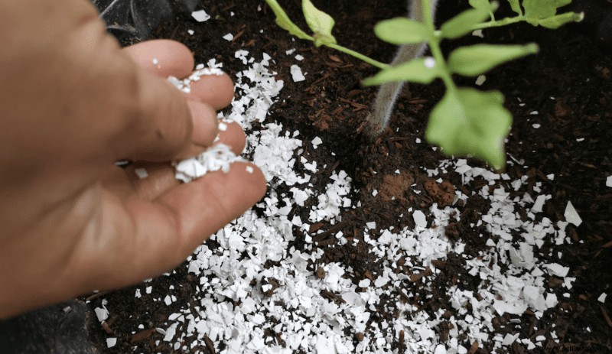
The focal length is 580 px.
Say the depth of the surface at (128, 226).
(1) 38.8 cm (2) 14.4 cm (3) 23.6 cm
1
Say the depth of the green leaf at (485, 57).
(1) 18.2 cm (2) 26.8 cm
2
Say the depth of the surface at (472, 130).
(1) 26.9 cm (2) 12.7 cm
1
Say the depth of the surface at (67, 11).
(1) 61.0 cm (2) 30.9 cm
2
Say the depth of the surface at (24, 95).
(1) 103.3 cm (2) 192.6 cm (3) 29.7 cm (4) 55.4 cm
3
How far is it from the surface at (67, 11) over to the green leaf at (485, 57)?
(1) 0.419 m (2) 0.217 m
2
